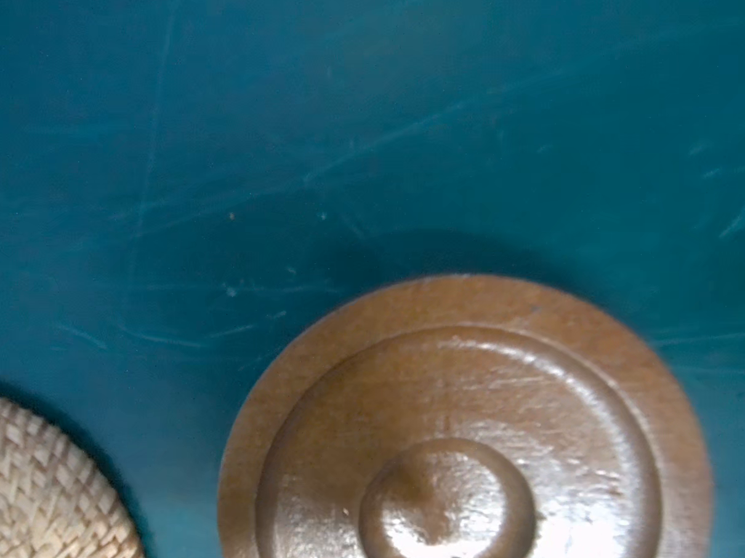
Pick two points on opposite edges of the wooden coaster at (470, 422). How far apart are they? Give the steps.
Real size ≈ 10.6 cm
Edges: (222, 474), (710, 476)
Size in the image = sqrt((710 - 222)^2 + (476 - 474)^2) = 488 px
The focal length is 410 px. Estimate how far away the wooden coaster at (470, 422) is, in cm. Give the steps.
Distance = focal length * real size / size in the image = 410 * 10.6 / 488 = 8.9 cm
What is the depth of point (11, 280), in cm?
10.2
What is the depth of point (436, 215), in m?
0.09
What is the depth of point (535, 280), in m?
0.09
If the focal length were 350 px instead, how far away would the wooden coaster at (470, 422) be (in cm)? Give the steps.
Distance = focal length * real size / size in the image = 350 * 10.6 / 488 = 7.6 cm
